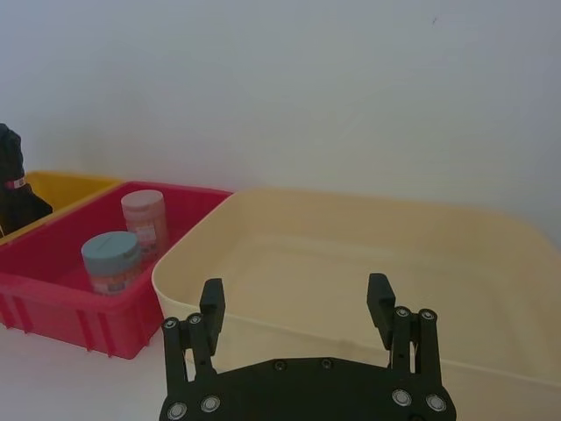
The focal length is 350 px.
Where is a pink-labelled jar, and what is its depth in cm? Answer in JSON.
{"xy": [143, 205], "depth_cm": 40.4}
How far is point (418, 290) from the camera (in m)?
0.39
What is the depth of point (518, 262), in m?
0.39
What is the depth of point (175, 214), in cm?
50.1
